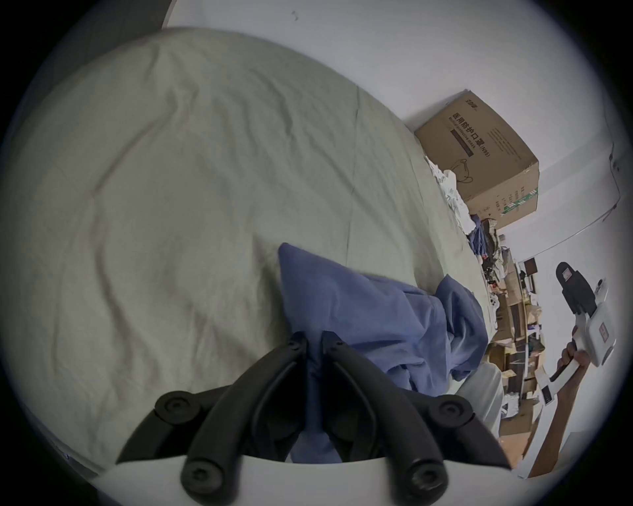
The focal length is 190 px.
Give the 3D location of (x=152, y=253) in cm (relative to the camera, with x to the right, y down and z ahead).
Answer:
(-11.3, 0.0, 9.7)

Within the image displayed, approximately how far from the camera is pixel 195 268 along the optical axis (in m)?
0.112

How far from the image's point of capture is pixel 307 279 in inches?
4.98

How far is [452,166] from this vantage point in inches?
27.44

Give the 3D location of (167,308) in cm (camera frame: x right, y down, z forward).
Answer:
(-9.7, 3.6, 9.3)

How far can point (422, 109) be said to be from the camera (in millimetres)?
761

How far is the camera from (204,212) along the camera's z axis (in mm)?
127

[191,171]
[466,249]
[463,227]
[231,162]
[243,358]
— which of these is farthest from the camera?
[463,227]

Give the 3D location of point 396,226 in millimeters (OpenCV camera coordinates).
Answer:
(125, -43, 273)

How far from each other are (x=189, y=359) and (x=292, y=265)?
0.098 m

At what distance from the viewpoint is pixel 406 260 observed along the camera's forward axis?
0.255 m

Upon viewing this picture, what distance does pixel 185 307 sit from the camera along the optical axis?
100 millimetres

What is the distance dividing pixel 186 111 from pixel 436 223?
0.528m

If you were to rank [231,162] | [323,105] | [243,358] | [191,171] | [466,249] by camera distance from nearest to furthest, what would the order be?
[243,358], [191,171], [231,162], [323,105], [466,249]

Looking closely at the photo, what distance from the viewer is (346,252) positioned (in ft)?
0.635

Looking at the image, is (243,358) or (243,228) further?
(243,228)

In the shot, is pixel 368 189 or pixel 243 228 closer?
pixel 243 228

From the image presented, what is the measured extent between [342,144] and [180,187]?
25.4 centimetres

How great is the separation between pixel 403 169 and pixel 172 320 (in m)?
0.507

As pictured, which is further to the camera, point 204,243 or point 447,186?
point 447,186

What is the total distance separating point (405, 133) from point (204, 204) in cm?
90.2

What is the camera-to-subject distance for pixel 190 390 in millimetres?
81

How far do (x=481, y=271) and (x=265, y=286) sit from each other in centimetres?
99.1
